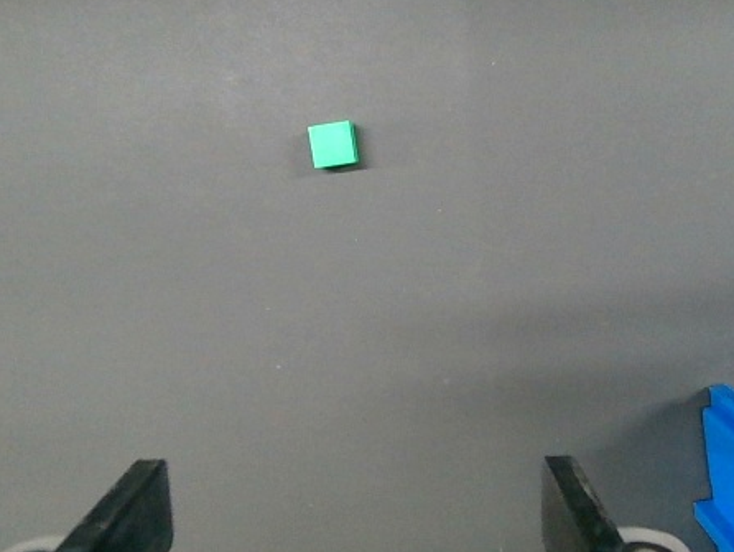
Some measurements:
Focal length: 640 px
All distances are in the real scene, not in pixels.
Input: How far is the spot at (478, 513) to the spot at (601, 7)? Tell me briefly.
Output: Estimated: 482mm.
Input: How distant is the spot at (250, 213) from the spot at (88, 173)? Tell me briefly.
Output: About 154mm, straight-line.
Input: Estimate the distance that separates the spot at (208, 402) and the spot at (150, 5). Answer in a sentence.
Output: It comes to 367mm.
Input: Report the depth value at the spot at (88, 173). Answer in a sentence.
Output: The camera is 593mm from the spot at (88, 173).
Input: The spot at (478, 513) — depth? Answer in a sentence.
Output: That's 627mm.
